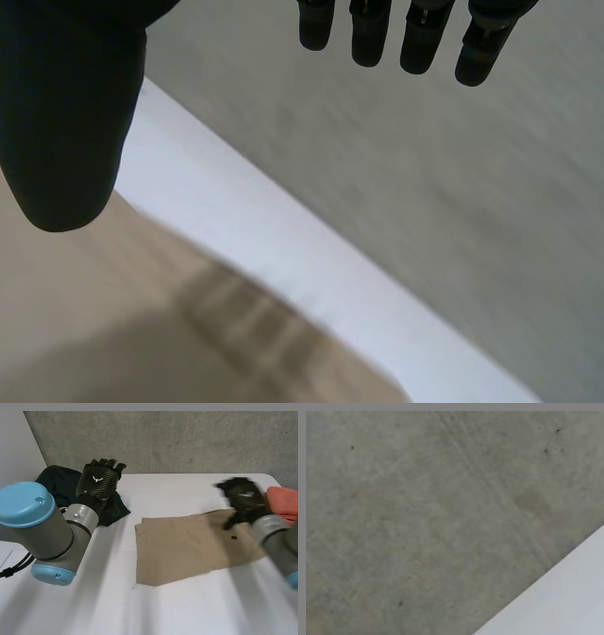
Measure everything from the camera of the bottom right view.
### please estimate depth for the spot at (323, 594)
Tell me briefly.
Around 0.610 meters.

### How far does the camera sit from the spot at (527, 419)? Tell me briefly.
0.644 meters, roughly.

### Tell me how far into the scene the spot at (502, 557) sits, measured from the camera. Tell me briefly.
Close to 0.649 meters.

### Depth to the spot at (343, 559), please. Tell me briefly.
The depth is 0.612 meters.

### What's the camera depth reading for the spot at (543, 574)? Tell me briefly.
It's 0.660 meters away.

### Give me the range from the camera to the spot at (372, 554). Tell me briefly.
The depth is 0.618 meters.

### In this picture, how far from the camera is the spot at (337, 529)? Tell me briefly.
The spot at (337, 529) sits about 0.608 meters away.

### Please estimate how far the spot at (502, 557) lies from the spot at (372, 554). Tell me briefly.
approx 0.188 meters

